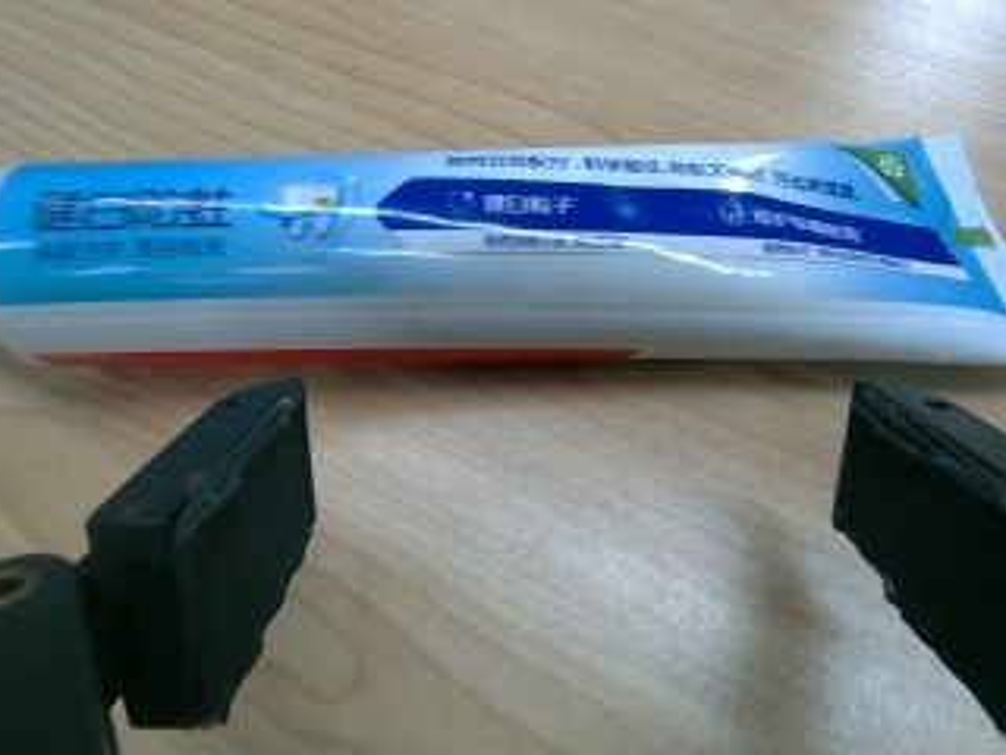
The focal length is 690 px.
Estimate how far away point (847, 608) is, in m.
0.113
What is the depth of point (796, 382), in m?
0.134
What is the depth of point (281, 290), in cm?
11.7
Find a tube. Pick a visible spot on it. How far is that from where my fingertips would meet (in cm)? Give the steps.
Where the fingertips would meet: pixel (568, 416), depth ≈ 11.2 cm
Tube: pixel (479, 250), depth ≈ 11.7 cm
Ahead = object depth − fingertip depth = 11.7 − 11.2 = 0.5 cm
Right of the fingertips ≈ -1.5 cm
Down from the fingertips ≈ -2.8 cm
Total distance = √(ahead² + right² + down²) = √(0.5² + (-1.5)² + (-2.8)²) = 3.2 cm
